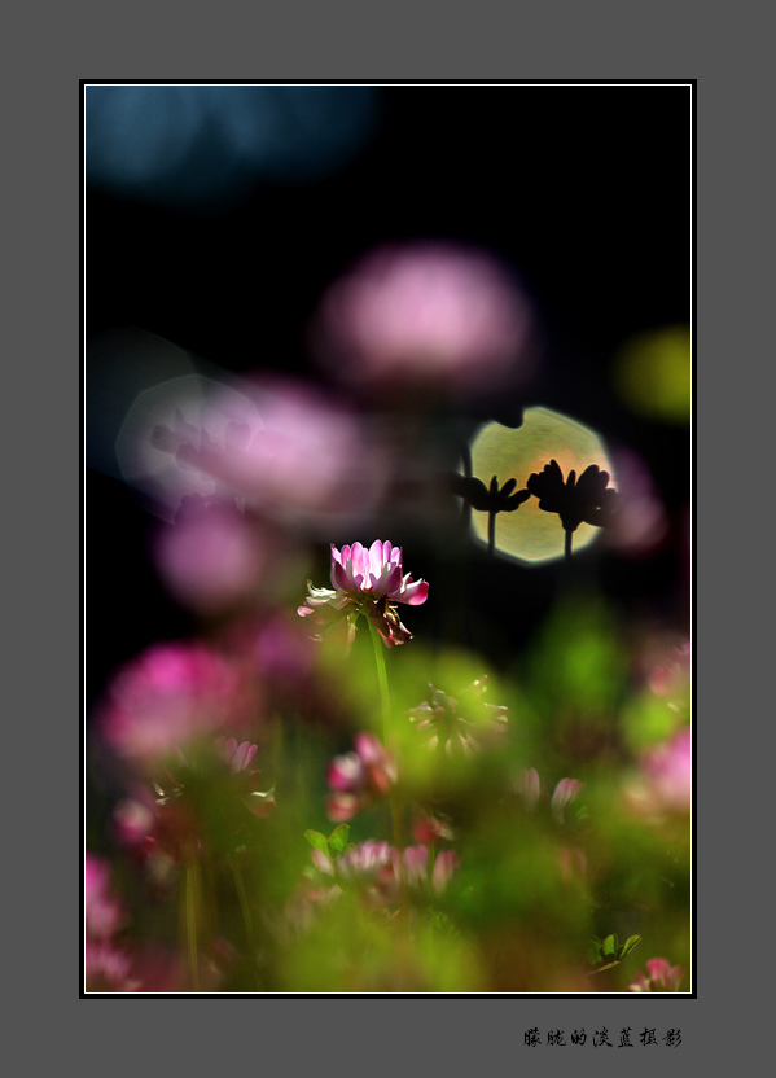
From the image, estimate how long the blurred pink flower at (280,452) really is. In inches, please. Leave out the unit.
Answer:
1.1
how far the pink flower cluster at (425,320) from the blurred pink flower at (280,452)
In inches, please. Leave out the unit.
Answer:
1.0
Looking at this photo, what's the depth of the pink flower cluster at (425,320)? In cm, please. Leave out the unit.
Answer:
12.3
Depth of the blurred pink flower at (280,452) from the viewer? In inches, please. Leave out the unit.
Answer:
4.8
